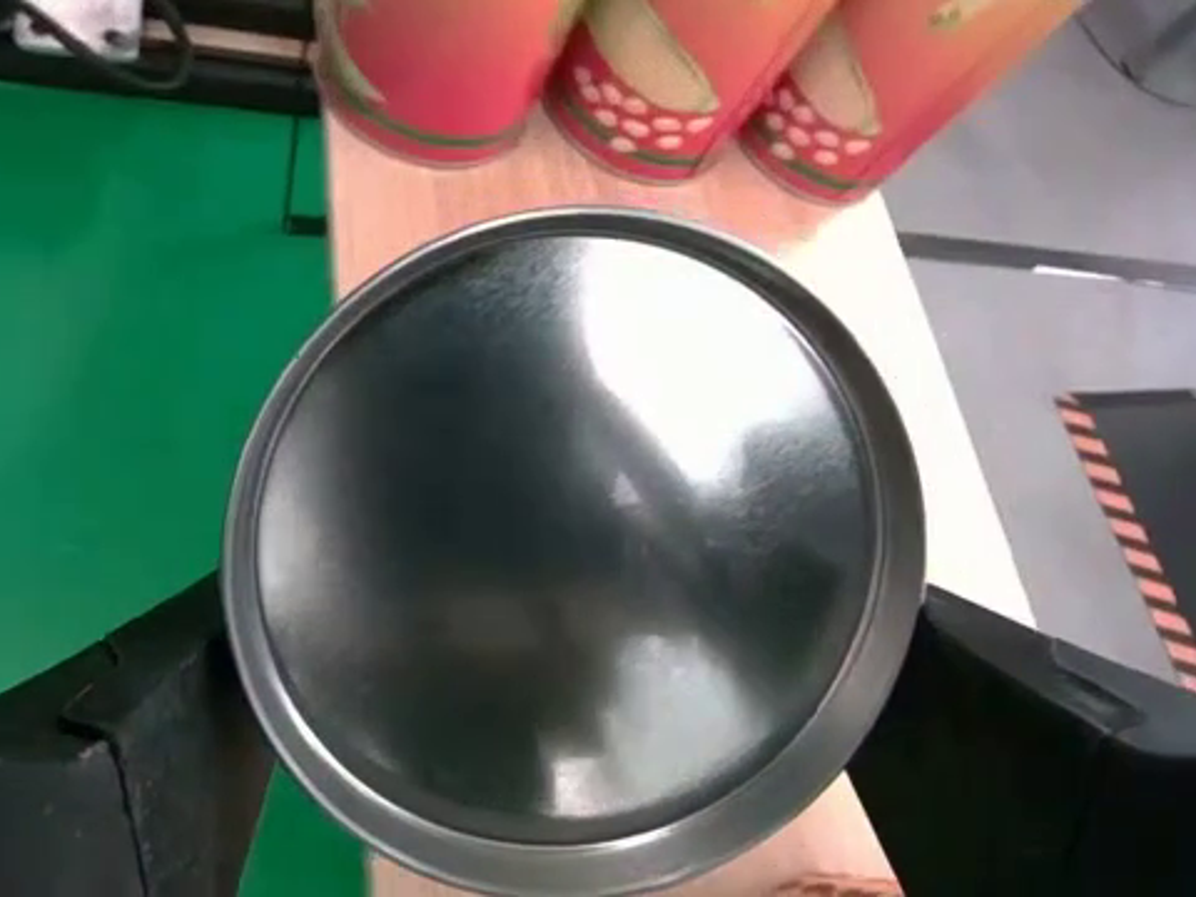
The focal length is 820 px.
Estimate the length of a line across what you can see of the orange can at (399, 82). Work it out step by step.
True size ≈ 6.2 cm
Edges: (320, 82), (544, 82)
Size in the image = 544 - 320 = 224 px
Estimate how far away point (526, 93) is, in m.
0.23
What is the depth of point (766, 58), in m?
0.22
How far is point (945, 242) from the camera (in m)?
1.88
